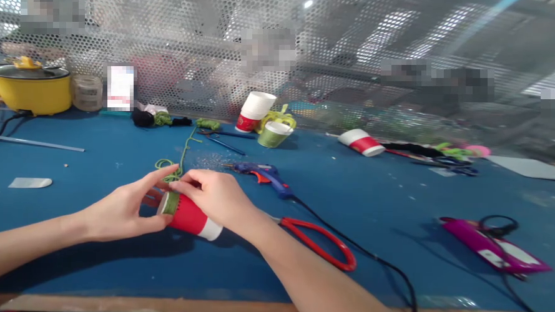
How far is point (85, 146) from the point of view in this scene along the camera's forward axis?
293 millimetres

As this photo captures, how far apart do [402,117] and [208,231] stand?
48.07 inches

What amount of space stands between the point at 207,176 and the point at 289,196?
23.3 centimetres

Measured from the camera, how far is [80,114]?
1.220 feet

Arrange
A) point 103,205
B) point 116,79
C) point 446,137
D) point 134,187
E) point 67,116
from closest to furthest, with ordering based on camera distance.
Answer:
point 103,205 < point 134,187 < point 67,116 < point 116,79 < point 446,137

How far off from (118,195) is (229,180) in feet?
0.441

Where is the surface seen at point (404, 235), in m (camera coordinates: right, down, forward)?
(0.192, 0.180, 0.498)

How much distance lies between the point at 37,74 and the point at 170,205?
51.3cm

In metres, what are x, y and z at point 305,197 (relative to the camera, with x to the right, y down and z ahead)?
(0.046, 0.107, 0.469)

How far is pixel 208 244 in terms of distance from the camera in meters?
0.274

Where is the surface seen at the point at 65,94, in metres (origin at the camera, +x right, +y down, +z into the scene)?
(-0.495, -0.204, 0.320)

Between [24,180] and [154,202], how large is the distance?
21.5cm

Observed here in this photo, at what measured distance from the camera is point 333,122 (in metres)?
0.982

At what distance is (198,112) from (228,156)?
27.5cm

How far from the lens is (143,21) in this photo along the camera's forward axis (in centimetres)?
187.7

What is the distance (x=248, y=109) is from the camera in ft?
1.939

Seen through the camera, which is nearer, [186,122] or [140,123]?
[140,123]

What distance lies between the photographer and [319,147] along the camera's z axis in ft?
2.401

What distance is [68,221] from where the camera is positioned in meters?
0.137

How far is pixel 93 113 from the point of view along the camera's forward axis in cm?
39.9

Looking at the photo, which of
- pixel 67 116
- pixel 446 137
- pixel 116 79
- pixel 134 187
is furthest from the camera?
pixel 446 137

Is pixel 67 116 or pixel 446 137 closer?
pixel 67 116

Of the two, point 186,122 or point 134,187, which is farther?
point 186,122
